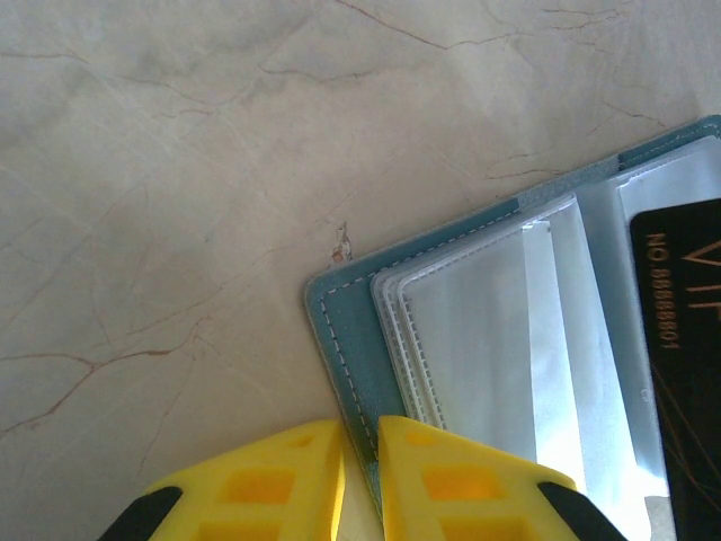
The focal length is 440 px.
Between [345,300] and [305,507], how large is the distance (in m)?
0.042

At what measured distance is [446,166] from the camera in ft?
0.339

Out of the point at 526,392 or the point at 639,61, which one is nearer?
the point at 526,392

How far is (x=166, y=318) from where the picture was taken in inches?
3.05

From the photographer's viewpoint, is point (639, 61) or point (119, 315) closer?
point (119, 315)

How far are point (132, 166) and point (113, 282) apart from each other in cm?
2.0

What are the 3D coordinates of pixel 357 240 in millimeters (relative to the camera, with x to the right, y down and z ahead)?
(1, -7, 94)

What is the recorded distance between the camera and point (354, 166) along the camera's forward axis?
9.3 cm

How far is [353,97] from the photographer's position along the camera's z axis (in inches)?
3.61

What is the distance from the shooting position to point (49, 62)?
0.224ft

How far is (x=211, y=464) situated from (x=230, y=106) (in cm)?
6.2

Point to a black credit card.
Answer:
[681,338]

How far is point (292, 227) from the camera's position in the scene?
8.7 centimetres

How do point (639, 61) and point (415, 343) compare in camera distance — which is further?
point (639, 61)

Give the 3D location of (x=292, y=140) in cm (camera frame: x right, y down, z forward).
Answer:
(-1.2, -2.6, 8.6)

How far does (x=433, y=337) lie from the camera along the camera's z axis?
91 millimetres

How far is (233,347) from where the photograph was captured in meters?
0.083

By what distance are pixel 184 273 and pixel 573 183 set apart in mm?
103
